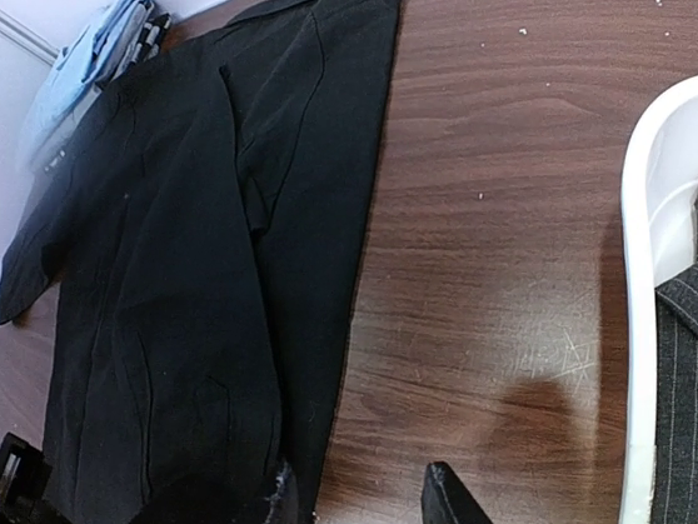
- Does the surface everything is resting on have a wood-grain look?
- Yes, it has a visible wood-grain pattern.
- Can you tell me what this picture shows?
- A black garment lies spread on a brown wood-grain surface, with a stack of folded clothes at the upper left, a white container holding dark pinstriped fabric at the right, and dark gripper tips along the bottom.
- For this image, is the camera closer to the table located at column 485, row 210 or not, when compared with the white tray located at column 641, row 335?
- nope
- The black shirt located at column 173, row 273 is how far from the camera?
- That's 32.8 cm.
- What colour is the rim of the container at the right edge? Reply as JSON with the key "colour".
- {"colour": "white"}
